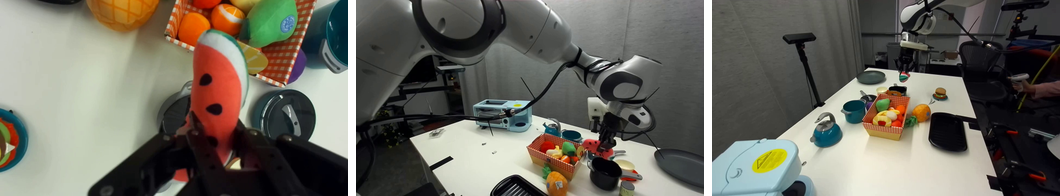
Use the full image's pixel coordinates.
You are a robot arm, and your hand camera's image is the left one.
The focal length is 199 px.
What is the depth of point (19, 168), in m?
0.310
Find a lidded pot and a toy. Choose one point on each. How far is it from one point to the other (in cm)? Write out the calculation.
Lidded pot: pixel (285, 114), depth ≈ 35.9 cm
Toy: pixel (217, 89), depth ≈ 13.4 cm
Offset across the image ≈ 17.4 cm
Depth offset = 35.9 - 13.4 = 22.5 cm
Distance = √(offset across the image² + depth offset²) = √(17.4² + 22.5²) = 28.4 cm
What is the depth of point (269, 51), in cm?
31.7
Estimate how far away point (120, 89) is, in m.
0.328
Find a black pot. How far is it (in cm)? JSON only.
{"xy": [174, 114], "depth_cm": 26.7}
